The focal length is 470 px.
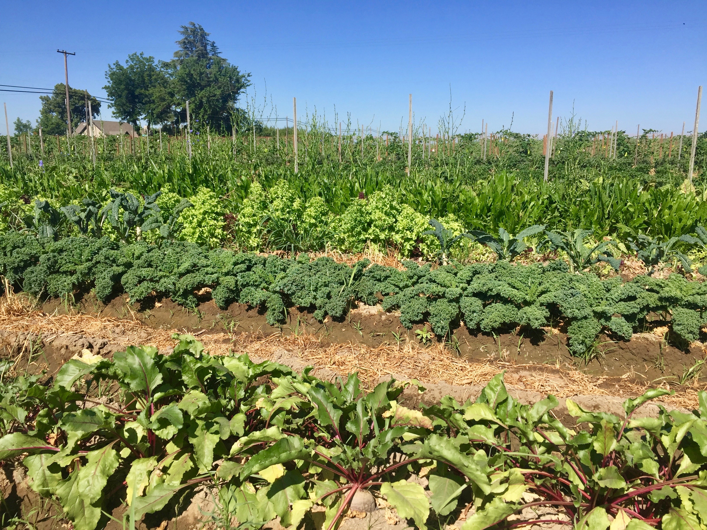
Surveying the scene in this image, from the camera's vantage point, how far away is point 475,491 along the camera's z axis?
1887mm

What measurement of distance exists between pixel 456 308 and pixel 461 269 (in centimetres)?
35

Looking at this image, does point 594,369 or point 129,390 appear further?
point 594,369

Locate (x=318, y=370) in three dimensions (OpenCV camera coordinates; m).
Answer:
(-0.25, 0.75, 3.32)

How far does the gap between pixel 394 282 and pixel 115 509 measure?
7.76 ft

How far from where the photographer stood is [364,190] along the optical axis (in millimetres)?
6875

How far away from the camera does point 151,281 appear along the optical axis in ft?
13.7

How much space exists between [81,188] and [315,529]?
8.68 meters

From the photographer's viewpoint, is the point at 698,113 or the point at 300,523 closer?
the point at 300,523

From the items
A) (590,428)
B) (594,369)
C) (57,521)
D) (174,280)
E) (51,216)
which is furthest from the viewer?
(51,216)

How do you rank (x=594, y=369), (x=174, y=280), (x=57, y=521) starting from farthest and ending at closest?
(x=174, y=280), (x=594, y=369), (x=57, y=521)

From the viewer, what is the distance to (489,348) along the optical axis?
3.46 m

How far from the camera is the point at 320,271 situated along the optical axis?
13.1 ft

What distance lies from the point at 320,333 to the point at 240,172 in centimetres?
643

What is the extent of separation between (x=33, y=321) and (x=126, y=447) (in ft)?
8.66

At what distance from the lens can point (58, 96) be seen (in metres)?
77.2

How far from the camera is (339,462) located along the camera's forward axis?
82.4 inches

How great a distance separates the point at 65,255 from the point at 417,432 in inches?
155

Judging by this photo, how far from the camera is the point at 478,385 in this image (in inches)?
120

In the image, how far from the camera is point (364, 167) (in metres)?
12.9

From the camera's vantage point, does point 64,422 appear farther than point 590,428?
No

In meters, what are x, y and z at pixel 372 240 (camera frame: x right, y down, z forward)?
(0.24, -0.30, 5.82)

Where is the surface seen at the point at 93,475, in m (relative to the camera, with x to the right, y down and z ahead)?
(-1.15, 0.93, 2.06)
